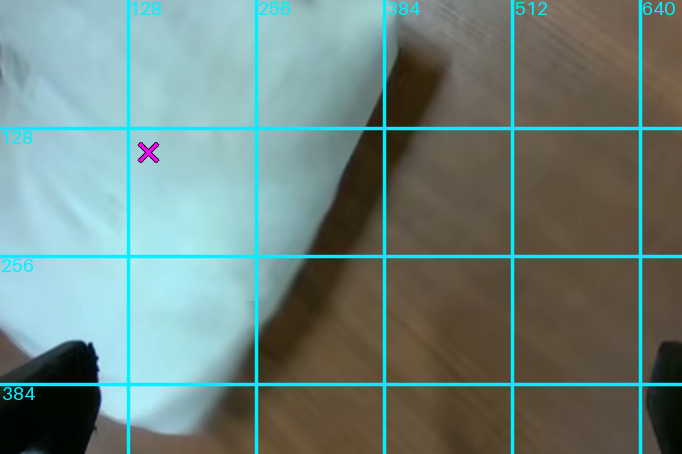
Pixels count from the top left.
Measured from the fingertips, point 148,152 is 0.127 m away.
